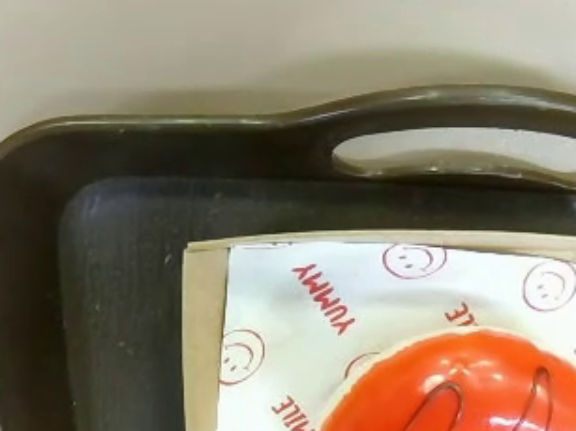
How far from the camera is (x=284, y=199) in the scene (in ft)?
0.642

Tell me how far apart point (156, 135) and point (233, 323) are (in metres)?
0.060

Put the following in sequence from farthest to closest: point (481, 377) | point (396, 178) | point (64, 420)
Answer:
point (64, 420) → point (396, 178) → point (481, 377)

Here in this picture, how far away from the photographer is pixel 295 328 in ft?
0.658

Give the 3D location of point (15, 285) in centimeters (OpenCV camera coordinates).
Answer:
(-8.0, 2.0, 18.9)

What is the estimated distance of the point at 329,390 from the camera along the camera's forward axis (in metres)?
0.206

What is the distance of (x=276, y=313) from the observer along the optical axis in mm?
198

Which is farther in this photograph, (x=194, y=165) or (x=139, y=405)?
(x=139, y=405)

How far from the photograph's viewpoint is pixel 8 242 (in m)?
0.184

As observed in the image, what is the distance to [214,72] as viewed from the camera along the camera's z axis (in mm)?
189

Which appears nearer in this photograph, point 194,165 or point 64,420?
point 194,165

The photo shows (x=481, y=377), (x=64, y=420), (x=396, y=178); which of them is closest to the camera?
(x=481, y=377)

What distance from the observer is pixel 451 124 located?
0.160 m

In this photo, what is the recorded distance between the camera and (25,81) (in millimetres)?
190

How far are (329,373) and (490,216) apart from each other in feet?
0.225

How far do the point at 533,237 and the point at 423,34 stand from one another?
6.4cm

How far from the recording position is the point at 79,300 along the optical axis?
0.674ft

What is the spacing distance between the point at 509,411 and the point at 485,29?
0.106 metres

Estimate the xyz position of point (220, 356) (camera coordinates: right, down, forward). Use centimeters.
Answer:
(-2.0, 4.2, 19.7)

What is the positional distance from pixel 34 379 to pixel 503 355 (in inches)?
5.58

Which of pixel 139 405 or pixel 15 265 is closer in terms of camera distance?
pixel 15 265

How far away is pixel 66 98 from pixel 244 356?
0.094m

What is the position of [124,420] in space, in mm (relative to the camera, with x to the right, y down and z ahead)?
(-55, 69, 216)
